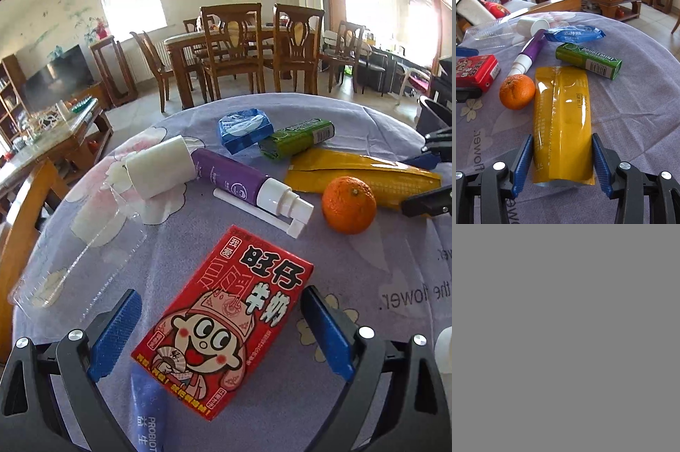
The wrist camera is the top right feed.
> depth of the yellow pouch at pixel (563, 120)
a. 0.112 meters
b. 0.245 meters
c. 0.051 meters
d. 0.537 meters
a
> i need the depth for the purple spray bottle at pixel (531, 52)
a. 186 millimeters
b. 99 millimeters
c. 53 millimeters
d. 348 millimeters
a
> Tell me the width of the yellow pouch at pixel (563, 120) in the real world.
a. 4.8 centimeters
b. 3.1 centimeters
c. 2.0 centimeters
a
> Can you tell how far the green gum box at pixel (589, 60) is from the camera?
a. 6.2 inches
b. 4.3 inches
a
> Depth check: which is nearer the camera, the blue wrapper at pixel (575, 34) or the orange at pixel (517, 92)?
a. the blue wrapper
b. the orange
b
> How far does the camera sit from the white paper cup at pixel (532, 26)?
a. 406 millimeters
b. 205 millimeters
b
